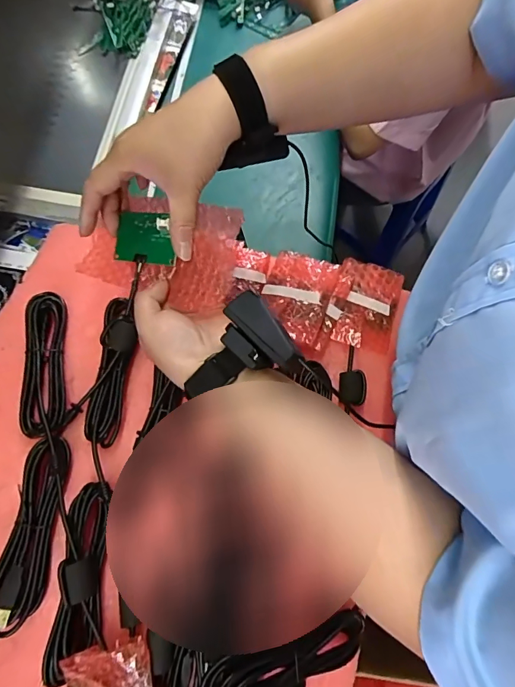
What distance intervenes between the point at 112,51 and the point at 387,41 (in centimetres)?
62.1

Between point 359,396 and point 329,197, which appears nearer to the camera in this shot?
point 359,396

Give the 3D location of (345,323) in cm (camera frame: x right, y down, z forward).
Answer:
(9.3, -2.1, 42.1)

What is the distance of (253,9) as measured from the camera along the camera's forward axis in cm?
76.5

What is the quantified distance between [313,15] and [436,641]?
84.8 centimetres

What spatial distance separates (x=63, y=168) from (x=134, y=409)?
469 millimetres

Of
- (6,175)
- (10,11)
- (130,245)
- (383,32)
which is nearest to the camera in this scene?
(383,32)

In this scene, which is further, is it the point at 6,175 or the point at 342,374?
the point at 6,175

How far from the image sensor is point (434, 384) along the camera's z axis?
21.9 centimetres

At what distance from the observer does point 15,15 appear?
73.0cm

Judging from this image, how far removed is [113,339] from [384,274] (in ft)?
0.96

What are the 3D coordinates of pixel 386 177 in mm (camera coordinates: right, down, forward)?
(290, -374, 898)

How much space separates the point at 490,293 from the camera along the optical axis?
0.645 ft

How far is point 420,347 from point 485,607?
0.17 m

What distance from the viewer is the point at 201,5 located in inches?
29.78

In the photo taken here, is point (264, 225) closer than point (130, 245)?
No

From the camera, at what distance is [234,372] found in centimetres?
30.6

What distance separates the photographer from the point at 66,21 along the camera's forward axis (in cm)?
73.0

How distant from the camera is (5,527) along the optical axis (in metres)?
0.34

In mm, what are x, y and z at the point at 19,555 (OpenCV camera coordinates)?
(-201, 179, 338)

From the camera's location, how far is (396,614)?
23.6 cm

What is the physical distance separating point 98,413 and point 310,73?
34.0cm

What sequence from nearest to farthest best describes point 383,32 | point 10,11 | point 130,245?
point 383,32 < point 130,245 < point 10,11
